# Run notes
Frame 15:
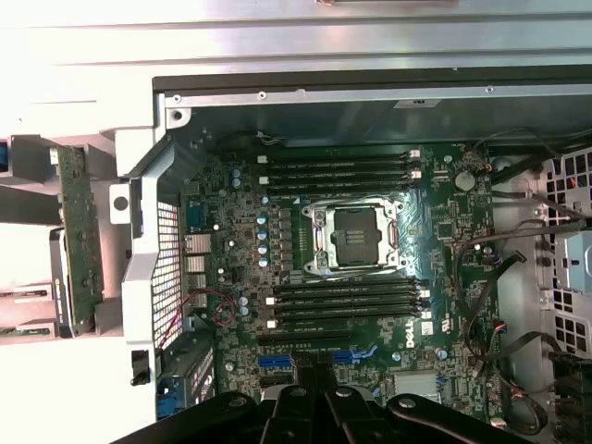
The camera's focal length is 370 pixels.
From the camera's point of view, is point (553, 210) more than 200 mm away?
Yes
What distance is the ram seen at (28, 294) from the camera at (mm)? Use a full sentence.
Seen from the camera, the ram seen at (28, 294) lies at a depth of 346 mm.
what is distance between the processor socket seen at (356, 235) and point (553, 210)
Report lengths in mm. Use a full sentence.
Between the processor socket seen at (356, 235) and point (553, 210), the distance is 205 mm.
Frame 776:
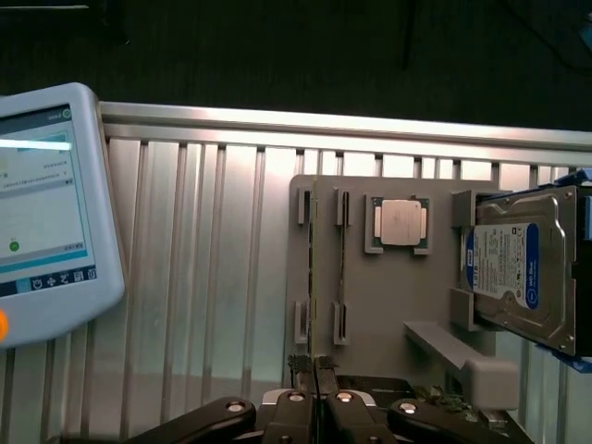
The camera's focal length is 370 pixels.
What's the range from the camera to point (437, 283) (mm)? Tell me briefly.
From the lens, point (437, 283) is about 356 mm away.
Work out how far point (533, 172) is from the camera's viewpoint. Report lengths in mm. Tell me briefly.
Point (533, 172) lies at roughly 372 mm from the camera.
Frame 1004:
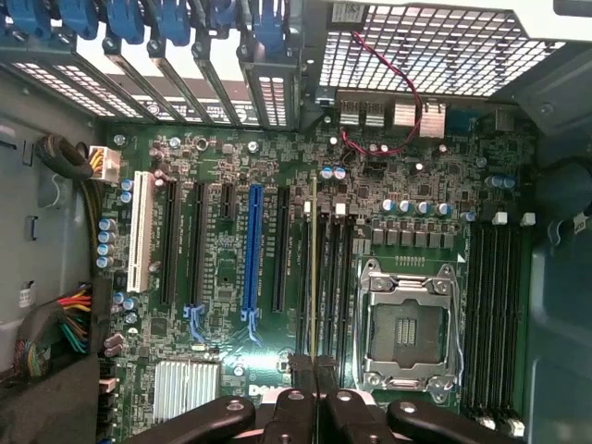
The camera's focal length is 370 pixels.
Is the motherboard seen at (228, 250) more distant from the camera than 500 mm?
No
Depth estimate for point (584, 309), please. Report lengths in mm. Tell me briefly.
The camera is separated from point (584, 309) by 223 mm.
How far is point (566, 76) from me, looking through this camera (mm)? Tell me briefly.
Measured from the camera, point (566, 76) is 183 mm away.
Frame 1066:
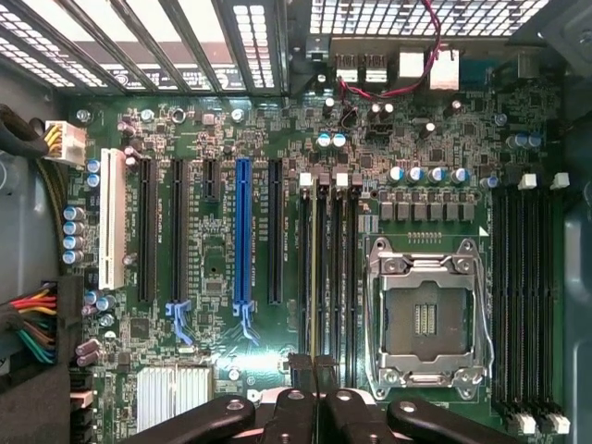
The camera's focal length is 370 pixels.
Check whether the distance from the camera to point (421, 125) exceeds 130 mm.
Yes
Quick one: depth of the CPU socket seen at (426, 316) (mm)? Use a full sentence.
The z-distance from the camera to the CPU socket seen at (426, 316) is 231 mm.
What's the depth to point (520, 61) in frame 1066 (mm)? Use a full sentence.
The camera sees point (520, 61) in frame 1066 at a depth of 212 mm.
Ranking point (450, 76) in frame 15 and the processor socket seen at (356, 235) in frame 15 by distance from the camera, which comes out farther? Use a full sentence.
Out of point (450, 76) in frame 15 and the processor socket seen at (356, 235) in frame 15, the one further from the camera is the processor socket seen at (356, 235) in frame 15.
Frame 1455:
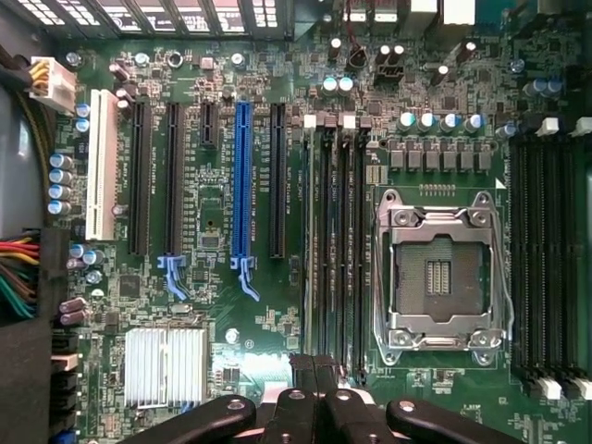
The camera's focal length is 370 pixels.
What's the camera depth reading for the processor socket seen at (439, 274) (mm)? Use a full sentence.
In camera coordinates, the processor socket seen at (439, 274) has a depth of 215 mm.
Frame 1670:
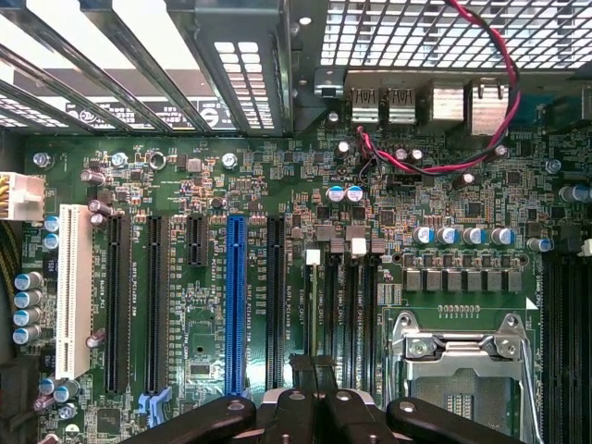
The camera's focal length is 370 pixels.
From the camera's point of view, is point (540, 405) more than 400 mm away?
No
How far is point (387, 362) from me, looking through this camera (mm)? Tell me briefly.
Point (387, 362) is at a depth of 187 mm.
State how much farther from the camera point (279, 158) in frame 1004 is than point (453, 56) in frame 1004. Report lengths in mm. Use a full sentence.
The depth gap between point (453, 56) in frame 1004 and the farther point (279, 158) in frame 1004 is 88 mm.
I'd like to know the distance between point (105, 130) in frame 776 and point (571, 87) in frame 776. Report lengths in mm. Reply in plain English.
Straight-line distance, point (105, 130) in frame 776 to point (571, 87) in frame 776: 1488 mm.
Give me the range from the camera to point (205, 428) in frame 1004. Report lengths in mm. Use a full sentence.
The estimated depth of point (205, 428) in frame 1004 from the camera is 78 mm.
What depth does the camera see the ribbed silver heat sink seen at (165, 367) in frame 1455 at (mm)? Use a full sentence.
The camera is separated from the ribbed silver heat sink seen at (165, 367) in frame 1455 by 205 mm.
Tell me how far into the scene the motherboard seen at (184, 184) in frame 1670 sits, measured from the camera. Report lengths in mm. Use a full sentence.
The motherboard seen at (184, 184) in frame 1670 lies at roughly 193 mm from the camera.
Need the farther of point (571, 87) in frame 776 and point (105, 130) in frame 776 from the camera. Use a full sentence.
Depth comparison of point (571, 87) in frame 776 and point (105, 130) in frame 776: the farther is point (571, 87) in frame 776.
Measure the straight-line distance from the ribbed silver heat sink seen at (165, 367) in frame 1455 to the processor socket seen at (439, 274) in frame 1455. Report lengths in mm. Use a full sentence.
The distance from the ribbed silver heat sink seen at (165, 367) in frame 1455 to the processor socket seen at (439, 274) in frame 1455 is 167 mm.
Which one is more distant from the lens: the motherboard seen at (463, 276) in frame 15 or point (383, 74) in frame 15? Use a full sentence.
Comparing the motherboard seen at (463, 276) in frame 15 with point (383, 74) in frame 15, the object at greater depth is the motherboard seen at (463, 276) in frame 15.
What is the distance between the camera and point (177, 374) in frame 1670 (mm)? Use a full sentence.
Point (177, 374) in frame 1670 has a depth from the camera of 190 mm.
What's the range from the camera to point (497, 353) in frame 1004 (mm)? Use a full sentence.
Relative to the camera, point (497, 353) in frame 1004 sits at a depth of 265 mm.
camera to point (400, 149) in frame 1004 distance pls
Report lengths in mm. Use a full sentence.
The range from the camera to point (400, 149) in frame 1004 is 269 mm.
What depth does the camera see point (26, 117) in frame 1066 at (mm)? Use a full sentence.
Judging by eye, point (26, 117) in frame 1066 is 209 mm from the camera.
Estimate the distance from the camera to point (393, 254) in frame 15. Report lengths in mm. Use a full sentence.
Relative to the camera, point (393, 254) in frame 15 sits at a depth of 361 mm.
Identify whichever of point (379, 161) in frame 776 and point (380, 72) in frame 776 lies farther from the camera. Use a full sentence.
Between point (380, 72) in frame 776 and point (379, 161) in frame 776, the one that lies farther from the camera is point (380, 72) in frame 776.
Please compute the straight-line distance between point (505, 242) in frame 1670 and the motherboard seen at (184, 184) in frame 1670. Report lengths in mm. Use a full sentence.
Point (505, 242) in frame 1670 and the motherboard seen at (184, 184) in frame 1670 are 168 mm apart.
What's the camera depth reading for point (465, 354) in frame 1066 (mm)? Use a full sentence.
The camera is separated from point (465, 354) in frame 1066 by 228 mm.
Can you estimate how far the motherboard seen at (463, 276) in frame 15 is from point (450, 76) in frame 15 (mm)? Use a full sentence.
From point (450, 76) in frame 15 to the motherboard seen at (463, 276) in frame 15 it is 214 mm.
